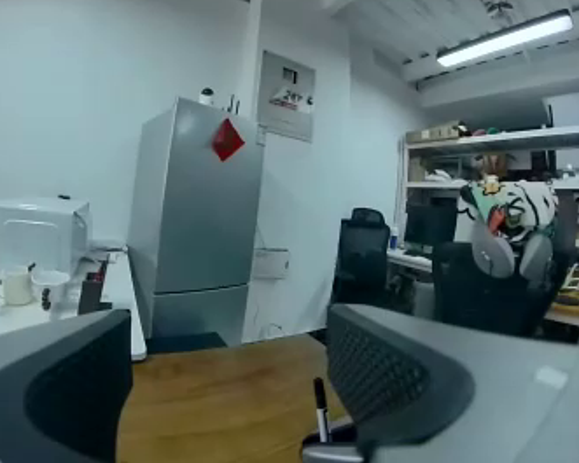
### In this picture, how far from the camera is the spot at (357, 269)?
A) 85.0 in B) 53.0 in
A

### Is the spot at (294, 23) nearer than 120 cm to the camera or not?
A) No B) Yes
A

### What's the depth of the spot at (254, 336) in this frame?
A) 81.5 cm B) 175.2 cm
B

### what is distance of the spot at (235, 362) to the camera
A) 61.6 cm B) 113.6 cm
A

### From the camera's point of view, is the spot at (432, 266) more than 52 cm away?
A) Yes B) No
A

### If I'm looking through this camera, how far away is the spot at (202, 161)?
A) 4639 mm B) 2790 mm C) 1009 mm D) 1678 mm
C

